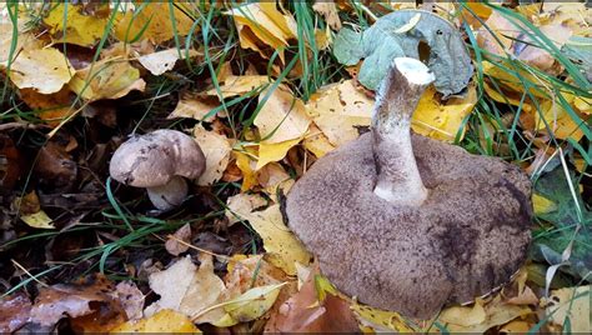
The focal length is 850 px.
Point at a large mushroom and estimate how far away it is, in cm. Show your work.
Location: (411, 210)
Edges: (316, 163), (518, 265)
Apparent size = sqrt((518 - 316)^2 + (265 - 163)^2) = 226 px
Actual size: about 12.8 cm
Depth = focal length * actual size / apparent size = 850 * 12.8 / 226 = 48.1 cm
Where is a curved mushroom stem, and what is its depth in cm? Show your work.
Location: (399, 133)
Edges: (396, 204), (402, 58)
Apparent size = sqrt((402 - 396)^2 + (204 - 58)^2) = 146 px
Actual size: about 8.3 cm
Depth = focal length * actual size / apparent size = 850 * 8.3 / 146 = 48.3 cm
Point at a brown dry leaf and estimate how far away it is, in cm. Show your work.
Location: (73, 300)
Edges: (31, 311), (114, 289)
Apparent size = sqrt((114 - 31)^2 + (311 - 289)^2) = 86 px
Actual size: about 4.9 cm
Depth = focal length * actual size / apparent size = 850 * 4.9 / 86 = 48.4 cm
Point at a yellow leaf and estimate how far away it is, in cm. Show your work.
Location: (106, 80)
Edges: (69, 84), (143, 79)
Apparent size = sqrt((143 - 69)^2 + (84 - 79)^2) = 74 px
Actual size: about 5.2 cm
Depth = focal length * actual size / apparent size = 850 * 5.2 / 74 = 59.7 cm
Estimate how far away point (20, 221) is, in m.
0.566
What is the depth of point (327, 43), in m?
0.629
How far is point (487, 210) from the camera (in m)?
0.482
